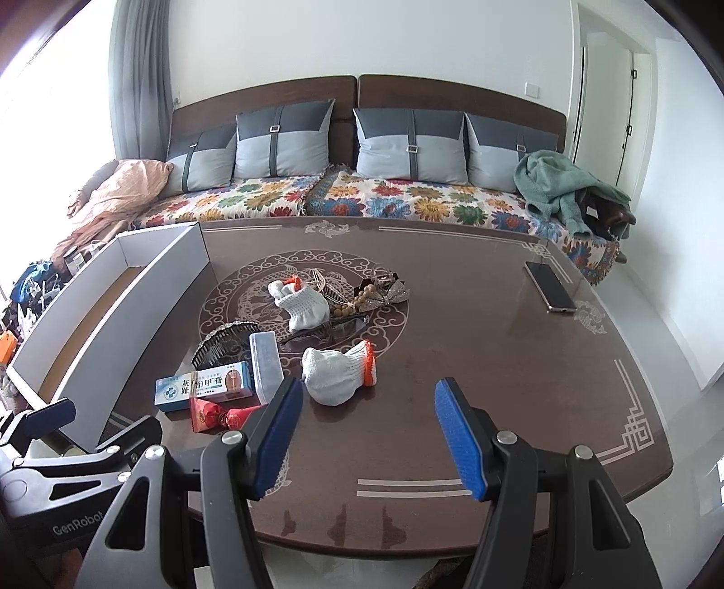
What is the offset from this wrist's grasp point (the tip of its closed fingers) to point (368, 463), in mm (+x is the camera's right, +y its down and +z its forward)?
(0, 127, 138)

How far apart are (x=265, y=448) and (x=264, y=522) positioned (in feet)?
0.750

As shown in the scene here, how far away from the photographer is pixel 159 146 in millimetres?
1279

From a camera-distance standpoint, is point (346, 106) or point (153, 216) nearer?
point (153, 216)

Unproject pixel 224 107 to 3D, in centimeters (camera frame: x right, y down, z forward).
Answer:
(-88.0, -126.0, 120.8)

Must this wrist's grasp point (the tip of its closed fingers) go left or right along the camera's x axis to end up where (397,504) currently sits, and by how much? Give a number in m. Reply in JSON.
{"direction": "right", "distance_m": 0.030}

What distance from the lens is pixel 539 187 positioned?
1.022 m

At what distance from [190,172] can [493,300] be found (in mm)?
1652

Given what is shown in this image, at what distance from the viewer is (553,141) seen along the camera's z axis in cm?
111.6

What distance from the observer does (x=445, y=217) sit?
969mm

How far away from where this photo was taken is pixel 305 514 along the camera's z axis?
22.1 cm

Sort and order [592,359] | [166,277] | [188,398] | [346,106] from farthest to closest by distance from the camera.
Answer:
[346,106] → [166,277] → [592,359] → [188,398]

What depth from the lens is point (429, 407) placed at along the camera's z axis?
12.57 inches

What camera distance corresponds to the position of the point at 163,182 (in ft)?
3.862

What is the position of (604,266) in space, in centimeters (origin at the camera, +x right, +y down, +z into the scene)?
(116.3, -21.7, 97.8)

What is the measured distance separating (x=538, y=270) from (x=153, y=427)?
27.03 inches

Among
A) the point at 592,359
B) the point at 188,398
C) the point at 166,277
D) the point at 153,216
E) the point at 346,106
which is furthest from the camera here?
the point at 346,106

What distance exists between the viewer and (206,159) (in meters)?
1.221

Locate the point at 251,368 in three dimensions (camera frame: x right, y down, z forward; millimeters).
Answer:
(-158, 79, 353)

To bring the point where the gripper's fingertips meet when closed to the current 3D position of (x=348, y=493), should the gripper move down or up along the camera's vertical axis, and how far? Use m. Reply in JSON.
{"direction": "down", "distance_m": 0.150}

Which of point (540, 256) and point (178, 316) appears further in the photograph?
point (540, 256)

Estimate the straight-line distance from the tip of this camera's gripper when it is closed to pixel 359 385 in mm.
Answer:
199

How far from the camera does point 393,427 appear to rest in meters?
0.300

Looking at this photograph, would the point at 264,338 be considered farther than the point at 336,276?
No

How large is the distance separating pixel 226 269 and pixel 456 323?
47.1cm

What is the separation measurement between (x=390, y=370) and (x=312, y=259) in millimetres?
308

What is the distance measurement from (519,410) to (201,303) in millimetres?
549
